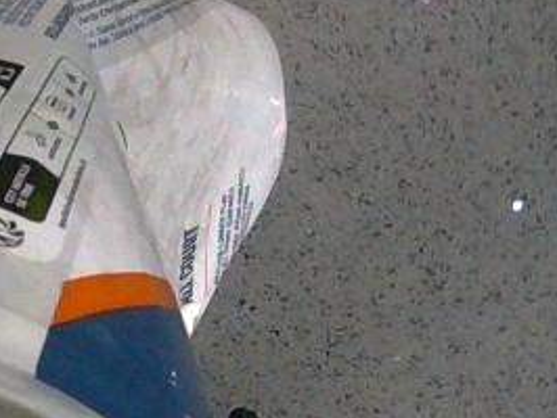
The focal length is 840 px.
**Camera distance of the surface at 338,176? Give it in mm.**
The surface at 338,176 lies at roughly 345 millimeters from the camera.

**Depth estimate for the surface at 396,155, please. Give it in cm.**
In camera coordinates, the surface at 396,155 has a depth of 34.4 centimeters.

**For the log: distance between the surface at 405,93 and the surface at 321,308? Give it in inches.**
Straight-line distance, the surface at 405,93 to the surface at 321,308: 3.6 inches.

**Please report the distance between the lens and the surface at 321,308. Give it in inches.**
The camera sees the surface at 321,308 at a depth of 13.8 inches.

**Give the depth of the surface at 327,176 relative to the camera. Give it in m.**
From the viewpoint of this photo, the surface at 327,176 is 0.345 meters away.

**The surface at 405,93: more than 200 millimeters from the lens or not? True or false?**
True

